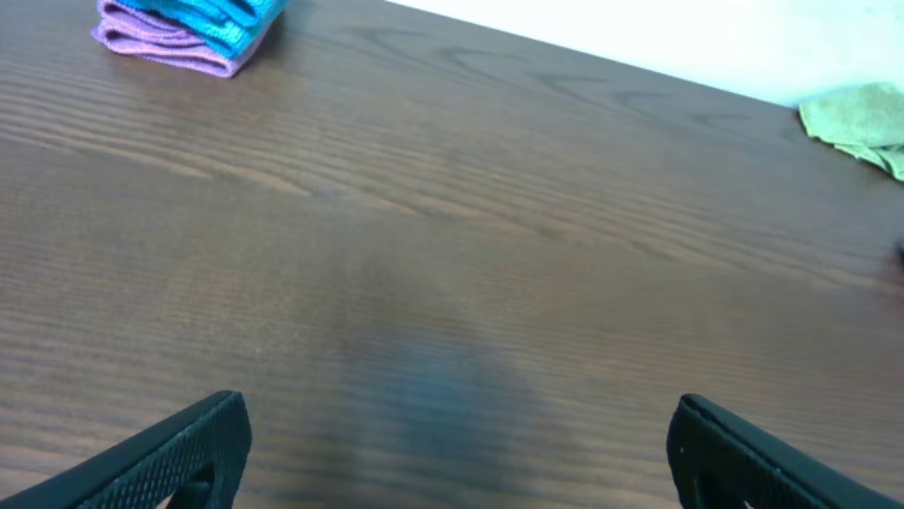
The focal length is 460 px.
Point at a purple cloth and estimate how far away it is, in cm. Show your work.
Pixel: (133, 33)
Opposite edges: (169, 64), (178, 25)
Apparent size = sqrt((178 - 169)^2 + (64 - 25)^2) = 40 px
Real size: about 3.0 cm
Depth = focal length * real size / apparent size = 460 * 3.0 / 40 = 34.5 cm
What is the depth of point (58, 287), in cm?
22.0
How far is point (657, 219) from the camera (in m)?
0.38
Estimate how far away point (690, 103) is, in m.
0.56
